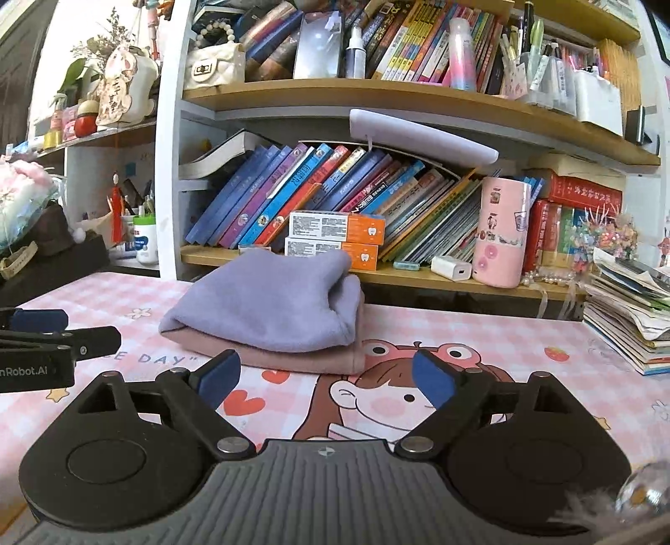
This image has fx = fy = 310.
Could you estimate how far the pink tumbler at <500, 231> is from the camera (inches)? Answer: It's about 15.8 in away.
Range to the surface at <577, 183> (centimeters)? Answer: Roughly 43.0 cm.
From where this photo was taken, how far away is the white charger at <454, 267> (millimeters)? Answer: Approximately 437 mm.
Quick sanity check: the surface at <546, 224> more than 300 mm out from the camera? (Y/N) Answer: Y.
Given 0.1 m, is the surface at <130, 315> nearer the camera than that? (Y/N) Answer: N.
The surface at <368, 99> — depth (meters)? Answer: It's roughly 0.444 m from the lens.
